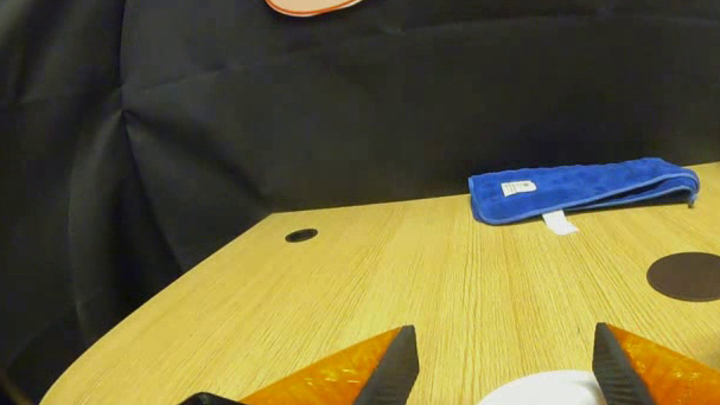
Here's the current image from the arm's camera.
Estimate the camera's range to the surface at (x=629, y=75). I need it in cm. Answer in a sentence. In this image, the depth of the surface at (x=629, y=75) is roughly 44.2 cm.
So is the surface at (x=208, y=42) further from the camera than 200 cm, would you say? no
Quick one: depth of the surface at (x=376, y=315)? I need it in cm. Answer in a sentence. The distance from the camera to the surface at (x=376, y=315) is 36.2 cm.
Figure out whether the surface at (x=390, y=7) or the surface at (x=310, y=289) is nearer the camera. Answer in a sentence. Of the surface at (x=310, y=289) and the surface at (x=390, y=7), nearest the camera position is the surface at (x=310, y=289).
